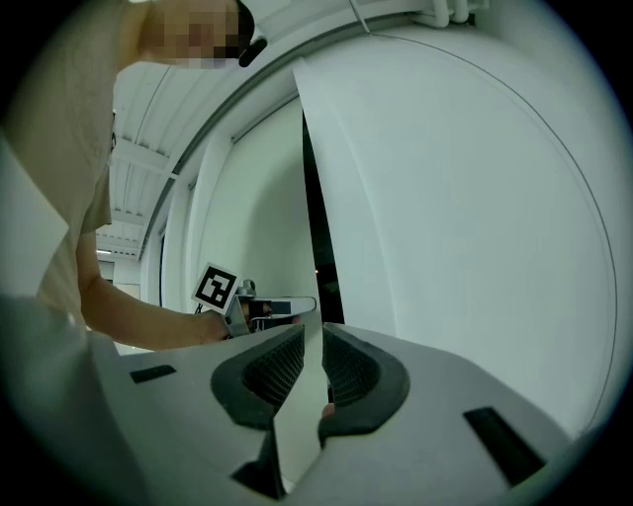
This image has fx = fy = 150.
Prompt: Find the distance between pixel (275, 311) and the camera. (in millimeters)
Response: Approximately 225 mm.

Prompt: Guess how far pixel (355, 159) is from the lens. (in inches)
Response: Approximately 12.5 in.

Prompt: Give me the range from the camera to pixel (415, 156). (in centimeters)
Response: Approximately 25.2 cm.

